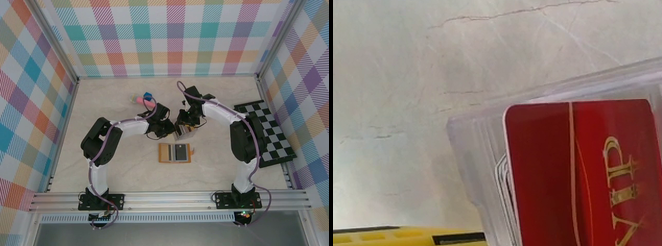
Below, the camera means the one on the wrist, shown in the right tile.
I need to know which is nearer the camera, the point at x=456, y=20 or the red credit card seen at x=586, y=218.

The red credit card seen at x=586, y=218.

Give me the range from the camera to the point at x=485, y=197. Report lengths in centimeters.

16.9 centimeters.

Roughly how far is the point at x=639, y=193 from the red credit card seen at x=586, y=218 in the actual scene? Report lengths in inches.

0.9 inches.

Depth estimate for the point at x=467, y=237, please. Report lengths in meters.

0.150 meters.

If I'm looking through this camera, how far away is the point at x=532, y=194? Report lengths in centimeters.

8.6 centimeters.

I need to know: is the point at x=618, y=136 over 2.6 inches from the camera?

Yes.

